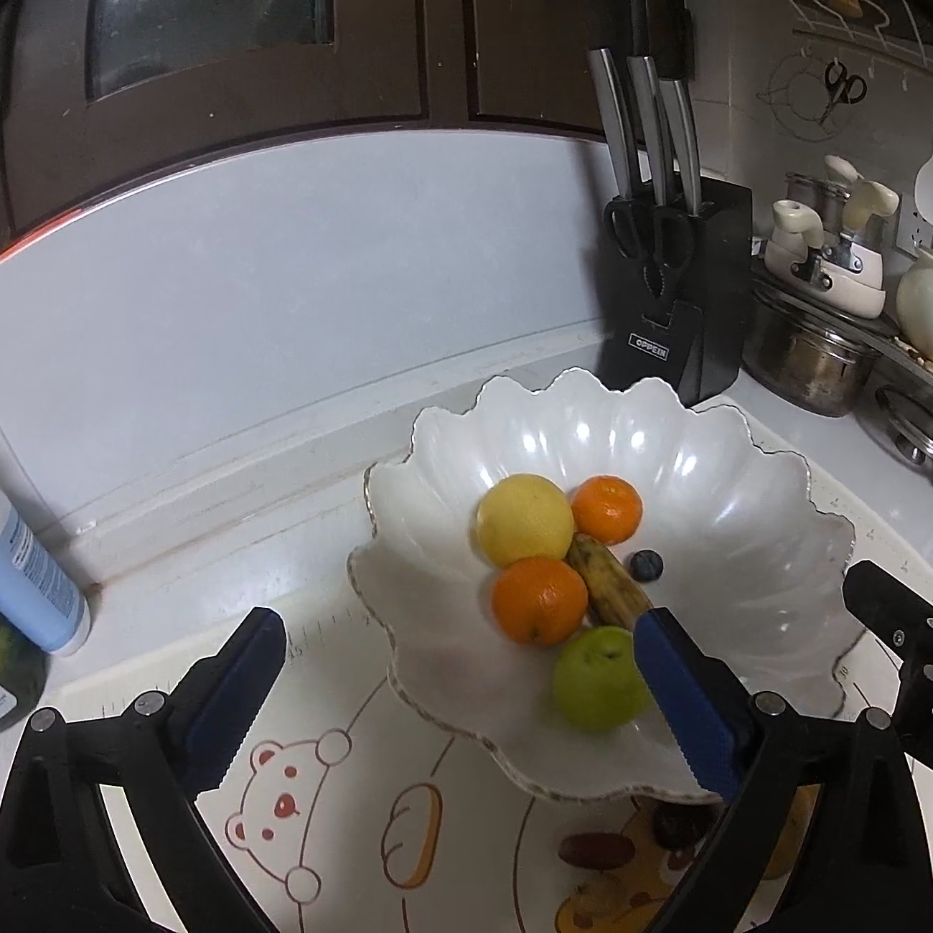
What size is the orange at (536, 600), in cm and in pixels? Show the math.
Physical span ~ 4.7 cm
Edges: (491, 594), (587, 607)
Span in pixels = sqrt((587 - 491)**2 + (607 - 594)**2) = 97 px
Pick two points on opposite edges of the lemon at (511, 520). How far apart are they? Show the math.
Physical span ~ 5.3 cm
Edges: (475, 525), (571, 512)
Span in pixels = sqrt((571 - 475)**2 + (525 - 512)**2) = 97 px
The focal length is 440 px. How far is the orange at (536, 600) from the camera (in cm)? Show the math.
Distance = focal length * physical span / span in pixels = 440 * 4.7 / 97 = 21.3 cm
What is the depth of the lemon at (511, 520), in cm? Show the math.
Distance = focal length * physical span / span in pixels = 440 * 5.3 / 97 = 24.0 cm
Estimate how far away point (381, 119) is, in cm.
25.6
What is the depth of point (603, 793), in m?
0.117
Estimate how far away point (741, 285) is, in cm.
31.8
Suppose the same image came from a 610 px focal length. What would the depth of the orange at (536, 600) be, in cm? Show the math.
Distance = focal length * physical span / span in pixels = 610 * 4.7 / 97 = 29.6 cm
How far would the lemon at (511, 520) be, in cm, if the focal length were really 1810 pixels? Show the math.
Distance = focal length * physical span / span in pixels = 1810 * 5.3 / 97 = 98.9 cm
